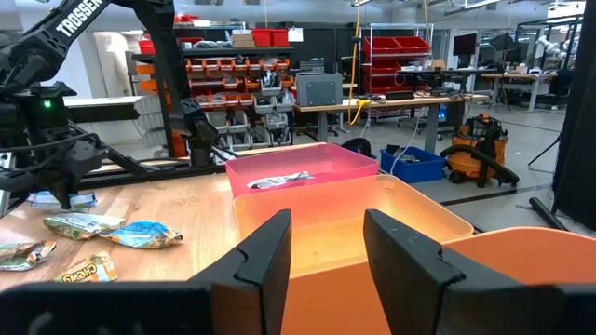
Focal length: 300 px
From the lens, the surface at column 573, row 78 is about 1.9 metres away.
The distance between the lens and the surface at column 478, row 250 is 0.2 metres.
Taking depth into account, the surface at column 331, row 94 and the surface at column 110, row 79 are 3.5 metres apart.
